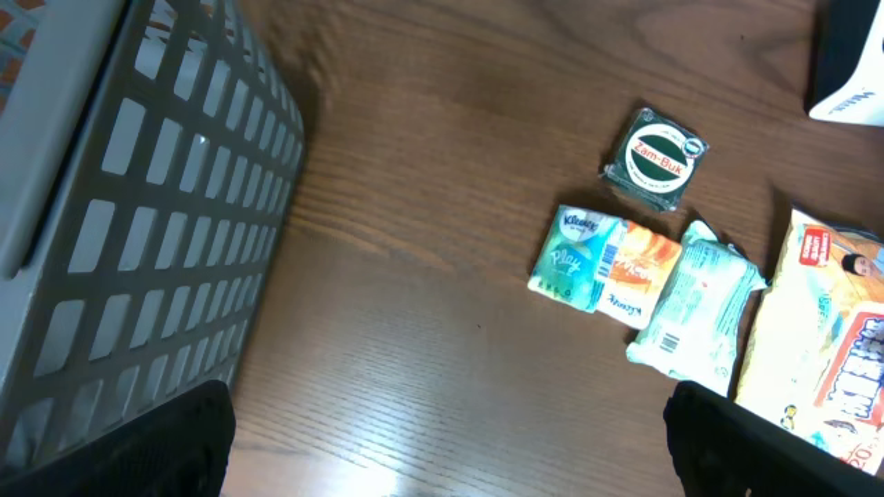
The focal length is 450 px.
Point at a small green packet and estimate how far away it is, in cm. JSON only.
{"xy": [660, 151], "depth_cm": 35.8}
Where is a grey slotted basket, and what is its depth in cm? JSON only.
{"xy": [130, 294], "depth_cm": 18.8}
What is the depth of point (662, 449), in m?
0.374
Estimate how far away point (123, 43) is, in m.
0.141
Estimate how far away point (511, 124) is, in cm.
38.6
